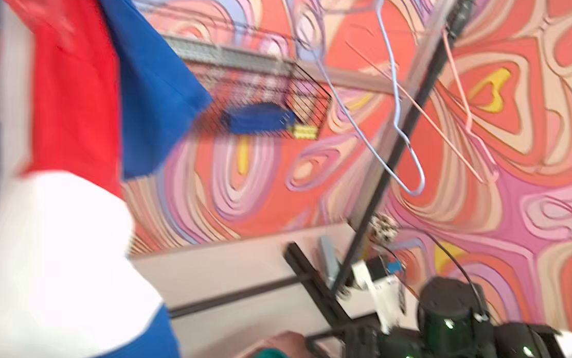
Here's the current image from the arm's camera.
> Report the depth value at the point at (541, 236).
About 28.2 inches
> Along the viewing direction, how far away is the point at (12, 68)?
About 7.8 inches
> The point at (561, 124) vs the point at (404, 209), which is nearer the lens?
The point at (561, 124)
